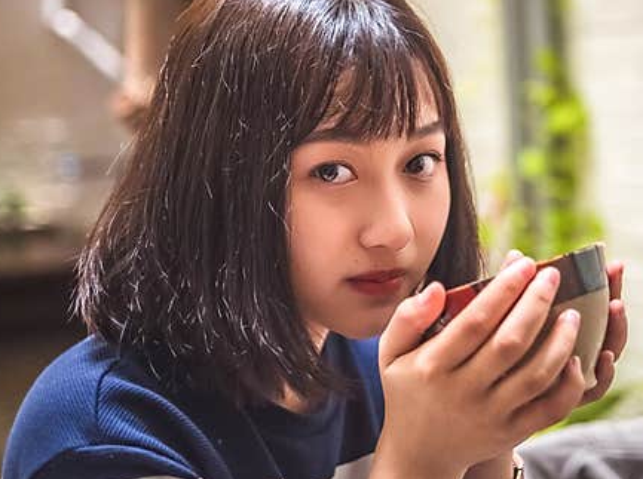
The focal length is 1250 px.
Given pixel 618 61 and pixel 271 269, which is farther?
pixel 618 61

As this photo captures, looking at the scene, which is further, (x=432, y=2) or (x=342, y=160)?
(x=432, y=2)

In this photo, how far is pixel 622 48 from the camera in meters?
2.54

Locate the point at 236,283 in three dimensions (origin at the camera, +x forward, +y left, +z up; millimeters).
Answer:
(781, 53, -28)

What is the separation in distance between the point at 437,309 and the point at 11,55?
180cm

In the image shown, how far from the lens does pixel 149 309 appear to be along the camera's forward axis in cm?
80

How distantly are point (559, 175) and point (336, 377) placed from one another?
79.7 inches

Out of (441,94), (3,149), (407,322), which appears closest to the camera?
(407,322)

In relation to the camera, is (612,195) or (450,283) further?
(612,195)

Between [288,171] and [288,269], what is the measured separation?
63 millimetres

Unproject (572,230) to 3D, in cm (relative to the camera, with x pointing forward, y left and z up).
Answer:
(273, -55, 2)

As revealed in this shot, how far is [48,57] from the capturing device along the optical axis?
2.32 meters

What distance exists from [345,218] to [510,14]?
83.6 inches

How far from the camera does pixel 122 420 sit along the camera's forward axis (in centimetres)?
74

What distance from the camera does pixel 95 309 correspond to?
814 millimetres

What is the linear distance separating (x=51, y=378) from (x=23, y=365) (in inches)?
65.9

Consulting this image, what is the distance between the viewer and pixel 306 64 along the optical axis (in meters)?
0.76

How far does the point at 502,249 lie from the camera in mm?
2794

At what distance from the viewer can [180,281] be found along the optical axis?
80 cm

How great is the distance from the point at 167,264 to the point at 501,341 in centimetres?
24

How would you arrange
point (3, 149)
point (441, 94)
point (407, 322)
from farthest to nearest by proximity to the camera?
point (3, 149) → point (441, 94) → point (407, 322)

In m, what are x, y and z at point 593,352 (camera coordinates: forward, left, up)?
(0.73, -0.16, -0.07)

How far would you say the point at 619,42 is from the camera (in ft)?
8.35
